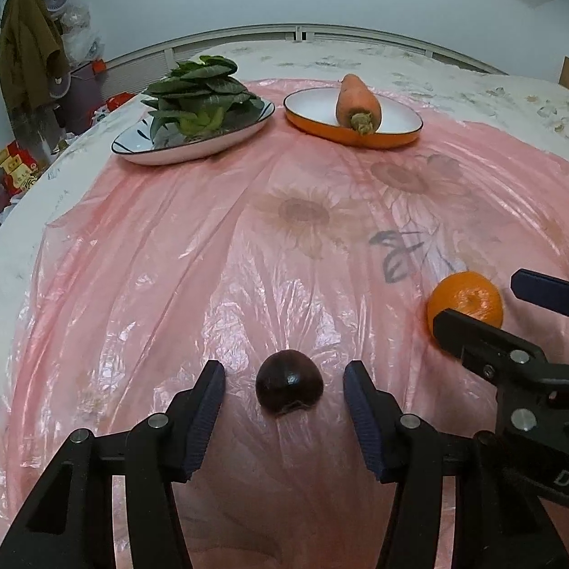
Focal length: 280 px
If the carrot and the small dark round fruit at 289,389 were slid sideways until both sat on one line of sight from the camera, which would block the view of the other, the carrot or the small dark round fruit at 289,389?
the small dark round fruit

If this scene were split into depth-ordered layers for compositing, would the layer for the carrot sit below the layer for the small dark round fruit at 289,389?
yes

